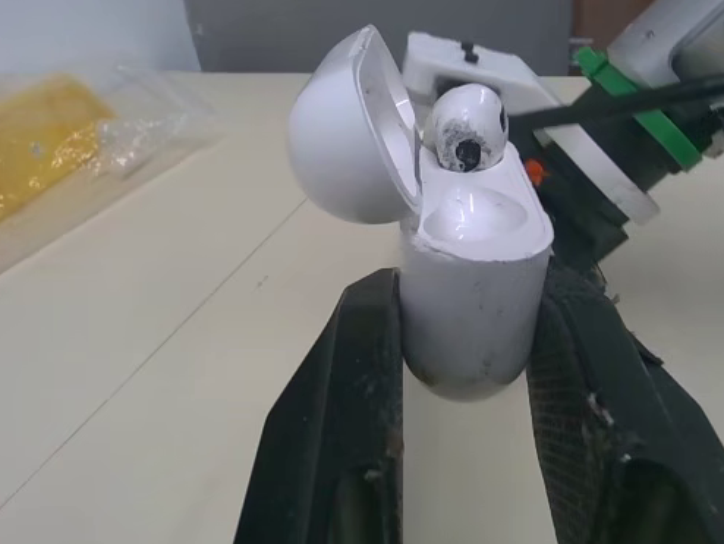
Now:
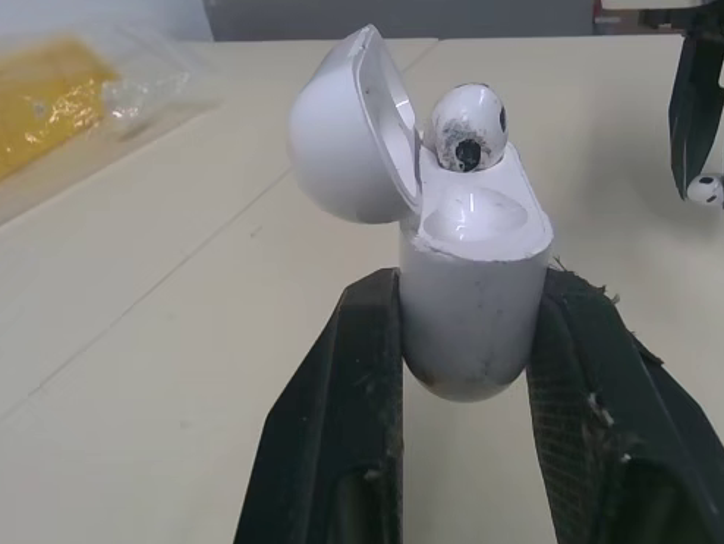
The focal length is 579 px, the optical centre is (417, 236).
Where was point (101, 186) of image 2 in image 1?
[105, 229]
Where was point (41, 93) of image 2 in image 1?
[42, 137]
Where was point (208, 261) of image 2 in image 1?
[217, 305]
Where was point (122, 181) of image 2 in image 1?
[125, 223]
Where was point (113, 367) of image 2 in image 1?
[131, 416]
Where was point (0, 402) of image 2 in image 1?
[22, 455]
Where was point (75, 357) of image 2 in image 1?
[93, 407]
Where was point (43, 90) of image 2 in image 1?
[43, 134]
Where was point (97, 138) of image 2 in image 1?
[97, 179]
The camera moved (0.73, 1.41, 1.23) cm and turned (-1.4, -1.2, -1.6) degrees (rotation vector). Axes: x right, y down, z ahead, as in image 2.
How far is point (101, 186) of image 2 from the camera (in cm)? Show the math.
Match in image 1: (105, 229)
Lens distortion: small
Corrected for the turn = (105, 229) rotated by (1.4, 1.2, 1.6) degrees = (121, 207)
Shift in y = 207 - 186 = 21 px
Pixels from centre = 207 - 236 = -29 px
Depth = (focal length * move down - pixels from centre * move ahead) / shift = (579 * 1.41 - (-29) * 1.23) / 21 = (816.39 - (-35.67)) / 21 = 852.06 / 21 = 40.6 cm
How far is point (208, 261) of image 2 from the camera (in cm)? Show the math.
Match in image 1: (217, 305)
Lens distortion: small
Corrected for the turn = (217, 305) rotated by (1.4, 1.2, 1.6) degrees = (229, 285)
Shift in y = 285 - 261 = 24 px
Pixels from centre = 285 - 236 = 49 px
Depth = (focal length * move down - pixels from centre * move ahead) / shift = (579 * 1.41 - 49 * 1.23) / 24 = (816.39 - 60.27) / 24 = 756.12 / 24 = 31.5 cm
